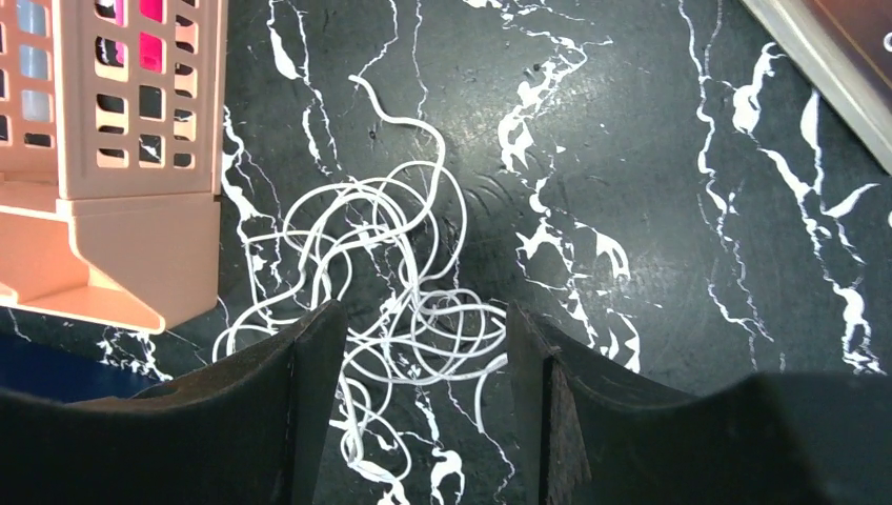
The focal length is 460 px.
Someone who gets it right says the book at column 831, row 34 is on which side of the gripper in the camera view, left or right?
right
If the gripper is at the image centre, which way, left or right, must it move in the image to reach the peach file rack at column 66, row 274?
left
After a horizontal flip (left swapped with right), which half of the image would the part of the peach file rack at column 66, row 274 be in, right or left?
right
